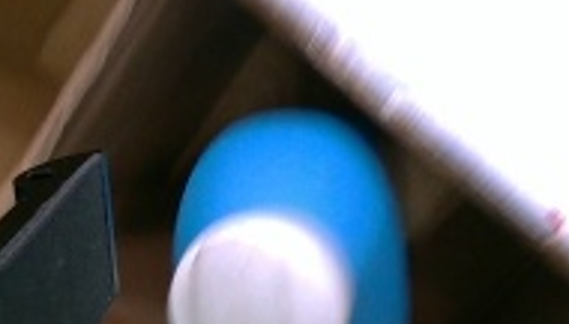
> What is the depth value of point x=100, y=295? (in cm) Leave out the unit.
10.6
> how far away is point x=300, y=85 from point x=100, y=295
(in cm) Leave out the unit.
21.1
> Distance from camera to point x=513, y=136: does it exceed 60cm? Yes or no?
No.
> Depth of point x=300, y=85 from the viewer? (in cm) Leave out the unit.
30.5
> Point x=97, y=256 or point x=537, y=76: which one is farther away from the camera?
point x=537, y=76
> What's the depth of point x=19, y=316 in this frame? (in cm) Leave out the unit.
7.5
